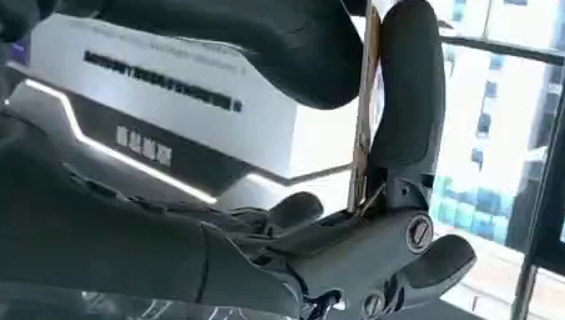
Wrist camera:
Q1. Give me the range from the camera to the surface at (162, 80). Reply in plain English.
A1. I'd estimate 411 centimetres.

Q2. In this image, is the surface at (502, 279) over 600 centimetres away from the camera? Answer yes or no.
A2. No

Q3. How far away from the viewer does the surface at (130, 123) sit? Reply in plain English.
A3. Close to 445 centimetres.

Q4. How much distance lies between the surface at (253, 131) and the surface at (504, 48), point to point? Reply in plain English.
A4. About 176 centimetres apart.

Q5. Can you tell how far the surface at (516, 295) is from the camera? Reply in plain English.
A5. Maybe 359 centimetres.

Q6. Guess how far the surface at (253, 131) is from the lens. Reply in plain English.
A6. The depth is 360 centimetres.

